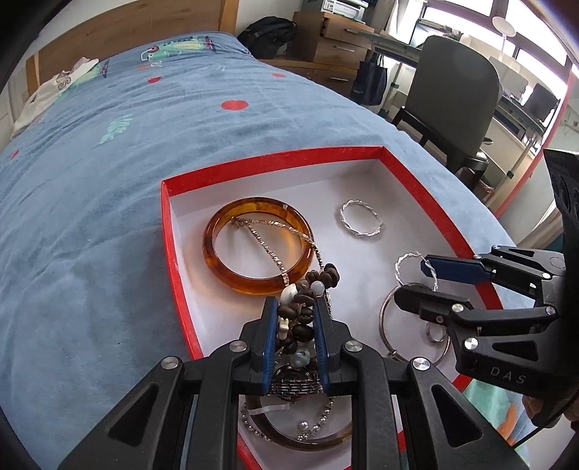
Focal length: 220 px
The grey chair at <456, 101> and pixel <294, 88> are 68.3 cm apart.
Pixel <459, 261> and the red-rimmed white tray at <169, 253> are 19.1 cm apart.
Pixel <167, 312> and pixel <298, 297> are 8.0 cm apart.
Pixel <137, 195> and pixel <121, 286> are 8.9 cm apart.
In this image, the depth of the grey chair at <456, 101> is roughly 55.2 cm.
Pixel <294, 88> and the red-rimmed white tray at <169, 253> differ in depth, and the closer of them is the red-rimmed white tray at <169, 253>.
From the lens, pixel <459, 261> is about 13.1 cm away.
